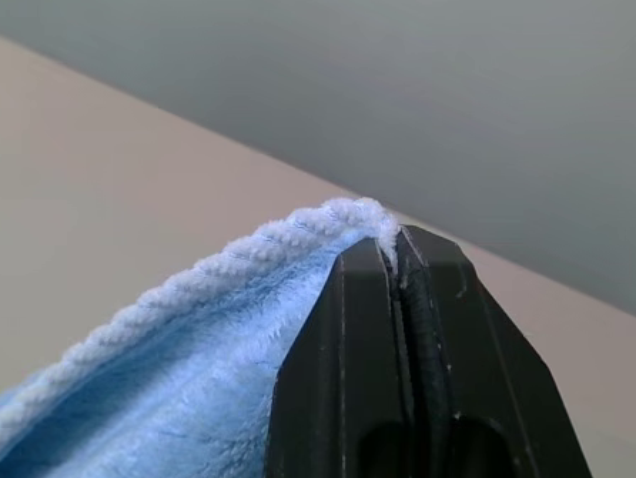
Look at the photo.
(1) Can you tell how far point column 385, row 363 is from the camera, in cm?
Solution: Maybe 6.6 centimeters.
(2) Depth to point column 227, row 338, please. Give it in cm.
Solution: 9.7 centimeters or so.
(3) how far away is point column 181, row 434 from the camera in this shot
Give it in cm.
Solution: I'd say 9.1 centimeters.
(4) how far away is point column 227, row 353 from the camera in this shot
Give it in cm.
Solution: That's 9.6 centimeters.
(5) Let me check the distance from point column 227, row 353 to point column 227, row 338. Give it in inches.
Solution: Around 0.1 inches, point to point.
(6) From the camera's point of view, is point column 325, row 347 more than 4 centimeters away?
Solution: Yes.
